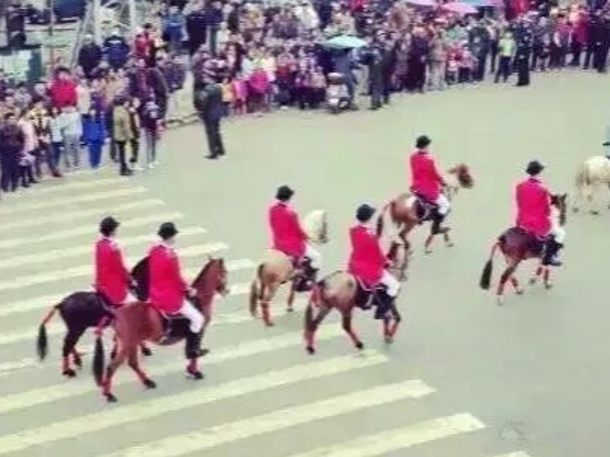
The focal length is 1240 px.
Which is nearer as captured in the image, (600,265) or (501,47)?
(600,265)

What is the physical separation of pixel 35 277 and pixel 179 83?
11561mm

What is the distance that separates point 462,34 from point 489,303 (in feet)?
50.2

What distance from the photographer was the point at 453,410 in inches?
481

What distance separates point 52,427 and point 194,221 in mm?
7204

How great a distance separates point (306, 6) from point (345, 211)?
16647mm

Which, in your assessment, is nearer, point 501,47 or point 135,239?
point 135,239

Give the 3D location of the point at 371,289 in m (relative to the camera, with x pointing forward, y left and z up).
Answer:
(13.57, -0.72, -0.67)

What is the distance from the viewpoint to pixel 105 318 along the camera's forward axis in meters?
12.7

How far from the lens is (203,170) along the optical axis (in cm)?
2180

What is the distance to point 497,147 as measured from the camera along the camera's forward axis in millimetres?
23055

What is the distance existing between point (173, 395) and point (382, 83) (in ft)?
49.9

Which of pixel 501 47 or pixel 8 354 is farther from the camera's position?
pixel 501 47

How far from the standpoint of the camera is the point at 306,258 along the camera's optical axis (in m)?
14.6

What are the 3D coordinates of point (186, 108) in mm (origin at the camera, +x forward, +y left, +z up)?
(26946, 2574, 2623)

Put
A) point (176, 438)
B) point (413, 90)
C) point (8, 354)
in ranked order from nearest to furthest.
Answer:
1. point (176, 438)
2. point (8, 354)
3. point (413, 90)

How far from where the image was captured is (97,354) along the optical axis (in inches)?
491

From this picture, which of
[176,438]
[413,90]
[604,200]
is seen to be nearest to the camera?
[176,438]

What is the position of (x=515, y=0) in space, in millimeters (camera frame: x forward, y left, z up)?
(37133, -6220, 6749)

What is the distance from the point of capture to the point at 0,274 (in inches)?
644

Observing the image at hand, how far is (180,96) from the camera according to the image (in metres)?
27.9

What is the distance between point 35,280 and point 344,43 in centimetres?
1233

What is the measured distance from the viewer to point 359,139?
23682mm
